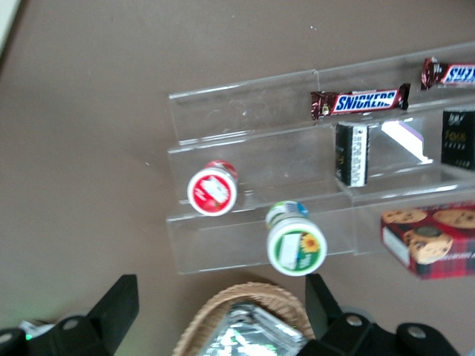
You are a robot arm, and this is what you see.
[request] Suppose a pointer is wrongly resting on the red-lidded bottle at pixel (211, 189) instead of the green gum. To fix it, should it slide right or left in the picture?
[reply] right
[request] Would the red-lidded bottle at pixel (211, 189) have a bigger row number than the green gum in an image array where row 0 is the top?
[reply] no
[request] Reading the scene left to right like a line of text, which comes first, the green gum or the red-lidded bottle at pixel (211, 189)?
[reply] the red-lidded bottle
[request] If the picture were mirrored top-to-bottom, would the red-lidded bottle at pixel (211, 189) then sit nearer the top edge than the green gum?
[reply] no
